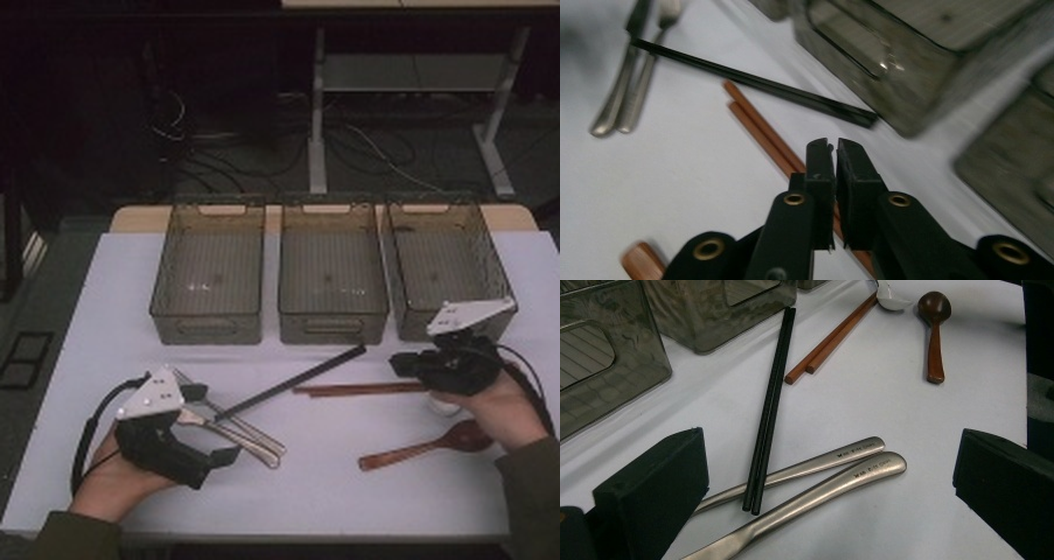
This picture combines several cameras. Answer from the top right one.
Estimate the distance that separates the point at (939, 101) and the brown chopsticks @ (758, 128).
12.2 centimeters

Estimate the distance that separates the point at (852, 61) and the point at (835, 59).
2.0 centimeters

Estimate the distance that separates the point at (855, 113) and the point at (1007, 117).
9.1 centimeters

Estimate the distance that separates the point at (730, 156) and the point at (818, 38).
11.4 centimeters

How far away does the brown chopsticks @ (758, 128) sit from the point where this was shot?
19.0 centimeters

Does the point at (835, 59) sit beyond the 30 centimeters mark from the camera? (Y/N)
N

